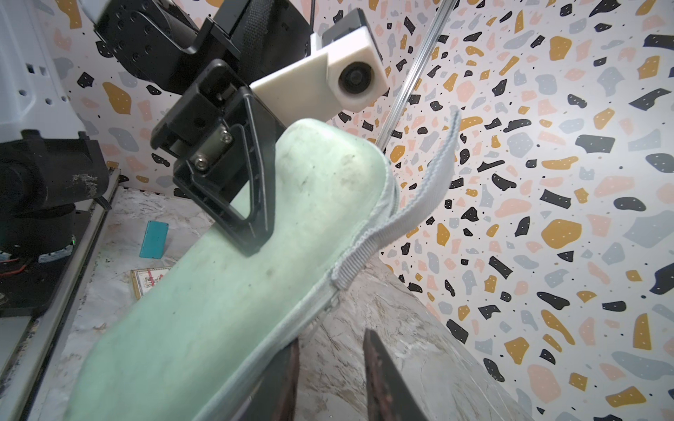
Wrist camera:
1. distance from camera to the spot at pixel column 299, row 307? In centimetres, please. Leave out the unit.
8.3
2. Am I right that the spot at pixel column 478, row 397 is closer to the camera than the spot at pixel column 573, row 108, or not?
yep
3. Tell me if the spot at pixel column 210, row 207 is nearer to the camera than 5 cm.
nope
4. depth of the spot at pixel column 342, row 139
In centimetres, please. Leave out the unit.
10.8
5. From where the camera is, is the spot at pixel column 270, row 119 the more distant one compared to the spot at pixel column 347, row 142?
yep
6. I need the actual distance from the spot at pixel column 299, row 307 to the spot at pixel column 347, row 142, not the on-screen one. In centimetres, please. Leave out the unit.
6.7
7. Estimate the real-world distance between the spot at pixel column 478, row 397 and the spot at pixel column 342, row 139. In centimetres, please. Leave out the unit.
57.3
